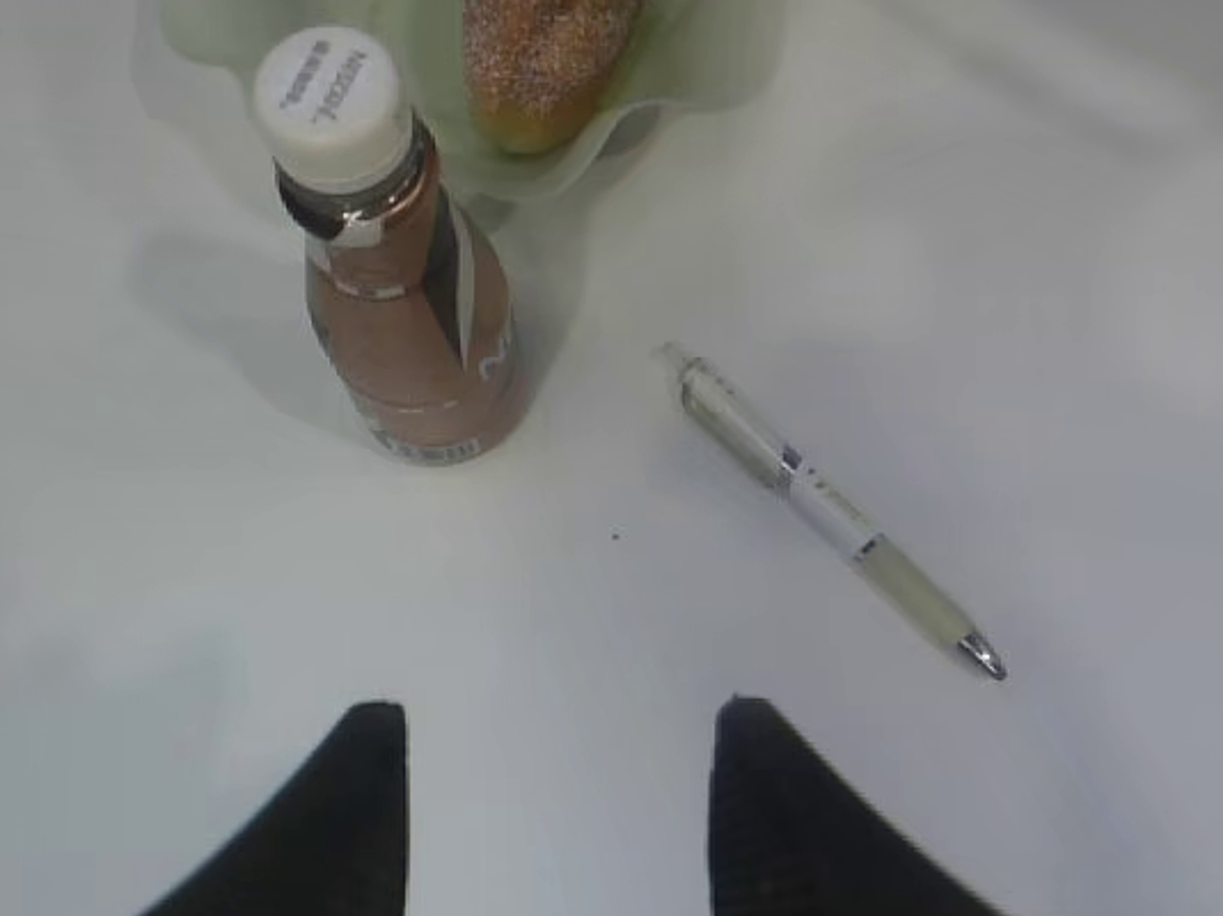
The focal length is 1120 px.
Carrying the bottle seen at column 406, row 280 to the pen seen at column 711, row 401 means a horizontal move to the right in the frame.
camera-frame move from the bread seen at column 548, row 35 to the pen seen at column 711, row 401: 5.4 cm to the right, 12.0 cm down and 0.4 cm forward
Sliding the bottle seen at column 406, row 280 over to the bread seen at column 548, row 35 would move it in the image in this vertical direction: up.
